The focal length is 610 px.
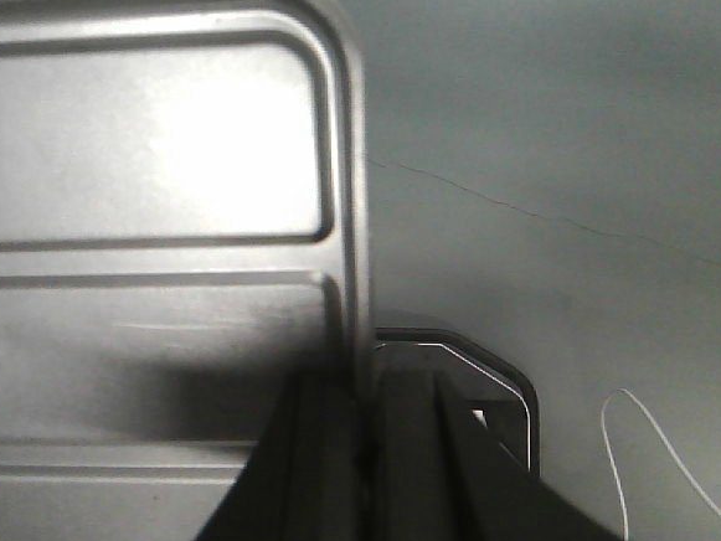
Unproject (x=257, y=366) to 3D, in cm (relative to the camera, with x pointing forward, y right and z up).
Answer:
(12.3, -2.1, -1.9)

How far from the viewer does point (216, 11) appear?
106 mm

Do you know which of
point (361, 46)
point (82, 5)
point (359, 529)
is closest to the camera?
point (359, 529)

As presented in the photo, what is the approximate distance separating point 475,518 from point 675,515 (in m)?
1.04

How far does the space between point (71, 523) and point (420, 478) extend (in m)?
0.09

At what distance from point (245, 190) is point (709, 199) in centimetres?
96.3

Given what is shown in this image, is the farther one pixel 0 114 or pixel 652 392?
pixel 652 392

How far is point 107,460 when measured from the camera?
13.3cm

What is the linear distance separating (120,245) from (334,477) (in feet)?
0.21

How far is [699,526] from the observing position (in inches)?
37.12

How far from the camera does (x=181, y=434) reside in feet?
0.42

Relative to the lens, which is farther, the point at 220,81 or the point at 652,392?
the point at 652,392

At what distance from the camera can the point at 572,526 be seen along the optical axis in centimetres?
7.1

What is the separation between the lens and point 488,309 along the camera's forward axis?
942 millimetres

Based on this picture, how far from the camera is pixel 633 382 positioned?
0.93 meters

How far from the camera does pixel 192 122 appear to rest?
0.366ft

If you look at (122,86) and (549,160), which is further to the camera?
(549,160)

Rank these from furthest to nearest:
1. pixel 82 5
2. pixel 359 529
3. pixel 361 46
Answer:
pixel 361 46
pixel 82 5
pixel 359 529

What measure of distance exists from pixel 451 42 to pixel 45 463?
885mm

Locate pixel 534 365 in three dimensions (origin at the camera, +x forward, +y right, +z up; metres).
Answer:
(0.941, 0.263, -0.144)

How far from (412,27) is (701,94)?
43.0 cm

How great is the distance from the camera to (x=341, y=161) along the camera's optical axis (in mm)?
115

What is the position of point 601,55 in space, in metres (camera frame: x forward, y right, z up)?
(0.889, 0.350, 0.314)
